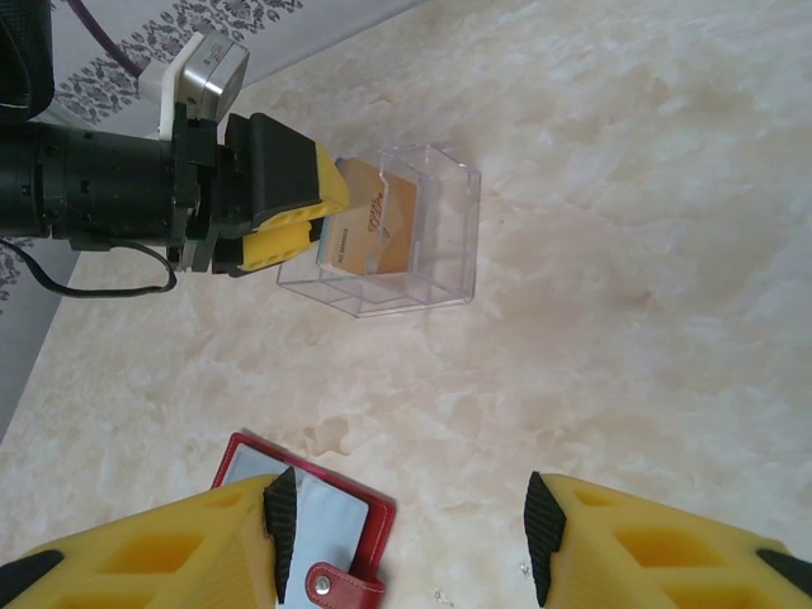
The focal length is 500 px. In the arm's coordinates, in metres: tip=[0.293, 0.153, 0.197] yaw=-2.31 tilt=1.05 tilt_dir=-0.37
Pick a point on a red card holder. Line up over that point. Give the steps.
Red card holder: at (333, 539)
Where the gripper would land: (616, 542)
Offset right in the image ≈ -0.161 m
Offset up in the image ≈ 0.006 m
Image right, in the arm's axes = (cos(yaw), sin(yaw)) = (cos(-2.31), sin(-2.31)) = (-0.674, -0.739)
Image up, in the arm's axes = (-sin(yaw), cos(yaw)) = (0.739, -0.674)
Move = offset right × image right + offset up × image up = -0.161 × (-0.674, -0.739) + 0.006 × (0.739, -0.674) = (0.113, 0.115) m
Goal = tip + move = (0.293, 0.153) + (0.113, 0.115) = (0.406, 0.268) m
Distance to move = √(0.113² + 0.115²) = 0.161 m
Lined up already (within 0.02 m)? 0.161 ≥ 0.02, so no
